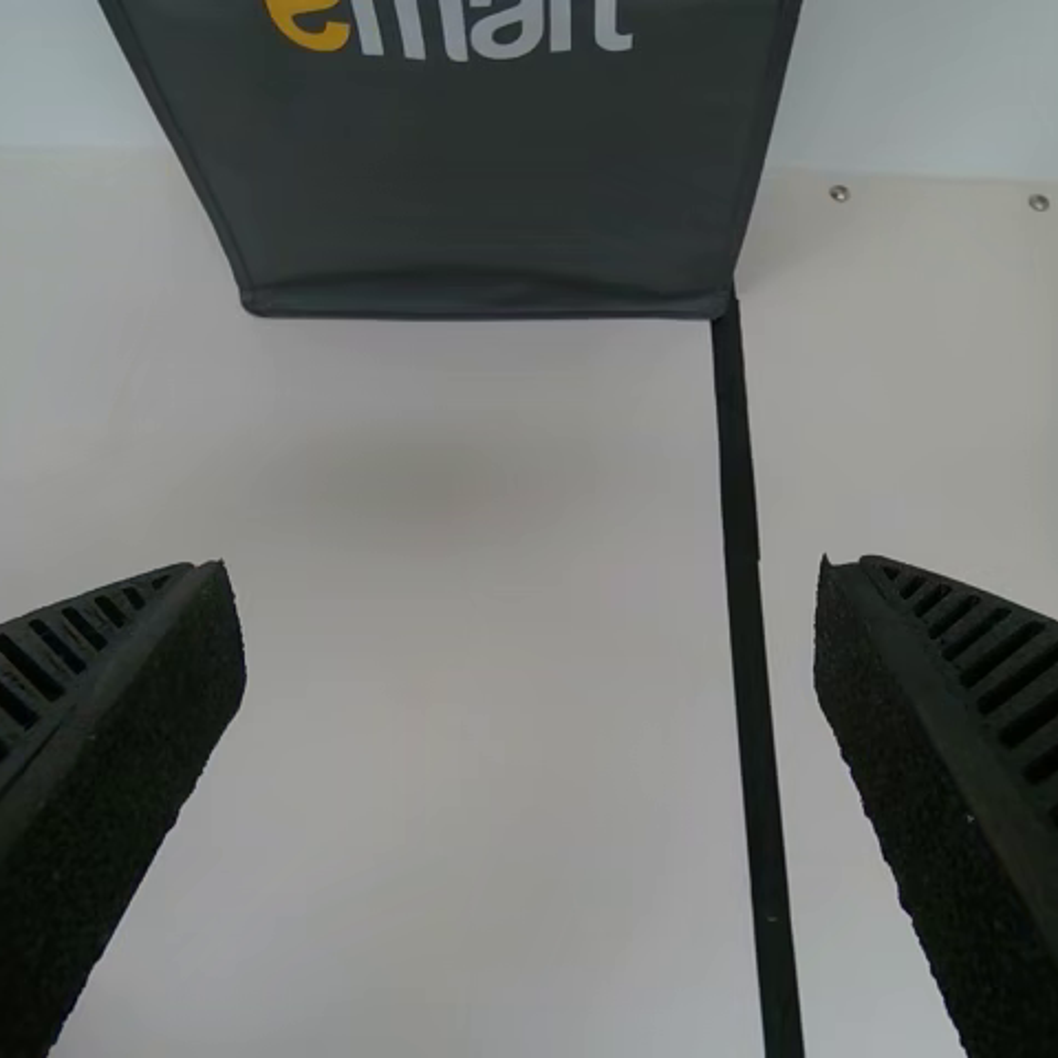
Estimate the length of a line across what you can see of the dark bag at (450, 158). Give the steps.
True size ≈ 28.9 cm
Edge pixels: (181, 158), (761, 158)
Size in the image = 761 − 181 = 580 px
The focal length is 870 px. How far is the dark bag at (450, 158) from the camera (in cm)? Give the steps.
Depth = focal length × true size / size in the image = 870 × 28.9 / 580 = 43.4 cm
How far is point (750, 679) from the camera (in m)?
0.443
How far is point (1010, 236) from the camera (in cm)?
58.2
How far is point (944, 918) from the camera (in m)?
0.078
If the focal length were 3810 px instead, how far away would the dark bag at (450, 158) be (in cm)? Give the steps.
Depth = focal length × true size / size in the image = 3810 × 28.9 / 580 = 189.8 cm
